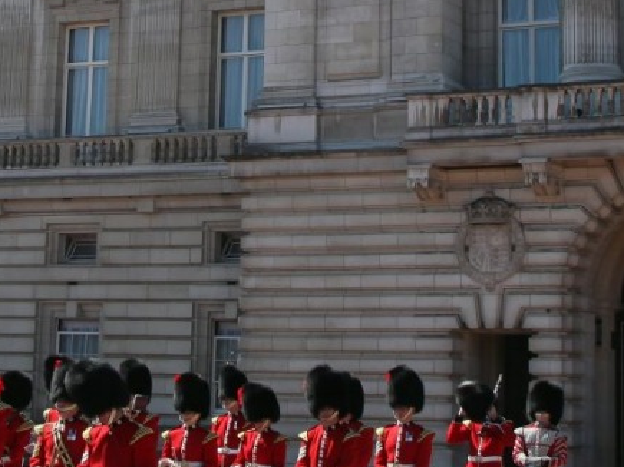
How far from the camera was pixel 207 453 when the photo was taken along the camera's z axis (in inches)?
487

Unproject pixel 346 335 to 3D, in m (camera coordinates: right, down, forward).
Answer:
(0.48, 1.43, 24.54)

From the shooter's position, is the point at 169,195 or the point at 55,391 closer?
the point at 55,391

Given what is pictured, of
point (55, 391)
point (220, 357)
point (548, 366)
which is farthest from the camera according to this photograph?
point (220, 357)

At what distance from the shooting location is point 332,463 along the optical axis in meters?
12.9

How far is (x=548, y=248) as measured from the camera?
925 inches

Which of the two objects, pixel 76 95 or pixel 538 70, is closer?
pixel 538 70

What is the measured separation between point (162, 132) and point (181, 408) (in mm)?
16336

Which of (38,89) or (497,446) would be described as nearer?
(497,446)

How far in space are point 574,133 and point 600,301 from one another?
2733 mm

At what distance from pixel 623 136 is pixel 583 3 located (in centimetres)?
242

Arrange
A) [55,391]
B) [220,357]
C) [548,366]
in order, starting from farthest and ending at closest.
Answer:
1. [220,357]
2. [548,366]
3. [55,391]

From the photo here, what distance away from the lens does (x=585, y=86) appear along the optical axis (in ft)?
75.8

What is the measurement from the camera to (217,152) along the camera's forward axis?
91.7ft

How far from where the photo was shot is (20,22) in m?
30.5

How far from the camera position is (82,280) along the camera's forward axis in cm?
2895

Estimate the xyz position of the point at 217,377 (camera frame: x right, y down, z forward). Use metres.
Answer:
(-1.52, 2.30, 28.03)

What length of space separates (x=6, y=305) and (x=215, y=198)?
433 centimetres

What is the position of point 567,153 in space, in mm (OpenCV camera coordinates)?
(3302, -1031, 22876)

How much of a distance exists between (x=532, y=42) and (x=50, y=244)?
8897 millimetres

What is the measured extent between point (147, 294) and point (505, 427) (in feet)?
48.8

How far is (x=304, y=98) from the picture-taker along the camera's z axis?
83.1ft

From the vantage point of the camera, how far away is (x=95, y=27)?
30.2m
